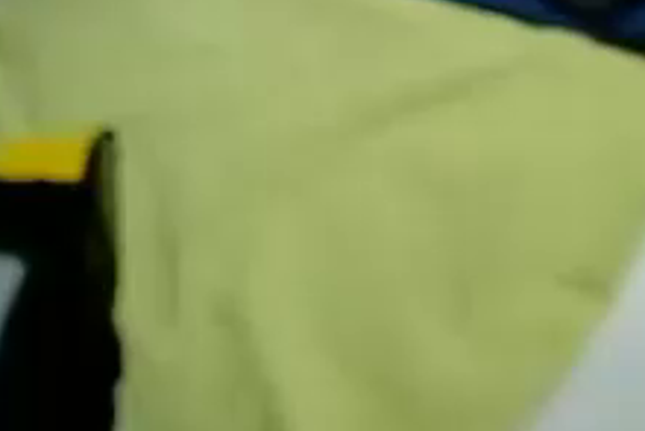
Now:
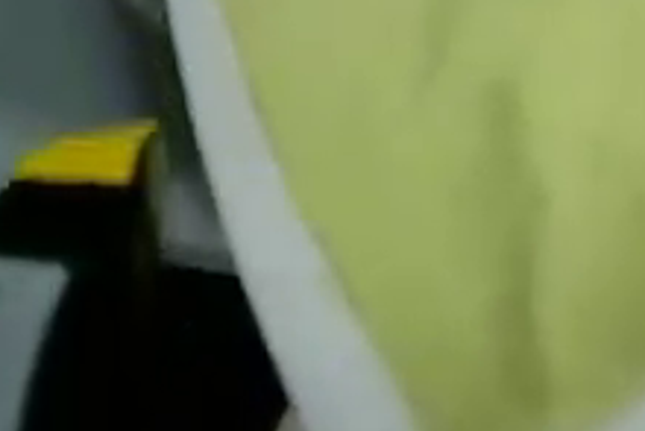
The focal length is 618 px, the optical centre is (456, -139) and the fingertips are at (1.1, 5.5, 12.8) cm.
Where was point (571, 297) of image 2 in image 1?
out of view
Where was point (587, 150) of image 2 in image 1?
[313, 348]
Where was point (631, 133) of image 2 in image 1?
[346, 326]
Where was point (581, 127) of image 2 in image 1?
[301, 334]
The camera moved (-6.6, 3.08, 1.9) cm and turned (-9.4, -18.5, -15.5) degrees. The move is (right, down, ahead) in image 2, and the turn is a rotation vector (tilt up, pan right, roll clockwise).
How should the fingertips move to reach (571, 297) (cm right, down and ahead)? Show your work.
In image 1: out of view, so can't triangulate
Depth by eye ≈ 12.6 cm
Right of the camera ≈ 2.9 cm
Down from the camera ≈ 11.0 cm
Offset = (right, down, depth) - fingertips = (2.9, 11.0, 12.6) - (1.1, 5.5, 12.8) = (1.8, 5.5, -0.2) cm
If I closed now, would that point be between the fingertips? no
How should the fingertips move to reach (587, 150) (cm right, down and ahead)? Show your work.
In image 1: (313, 348)
Lens distortion: too large to triangulate
Depth by eye ≈ 15.8 cm
Right of the camera ≈ 3.7 cm
Down from the camera ≈ 8.2 cm
Offset = (right, down, depth) - fingertips = (3.7, 8.2, 15.8) - (1.1, 5.5, 12.8) = (2.6, 2.7, 3.0) cm
If I closed now, would that point be between the fingertips? no
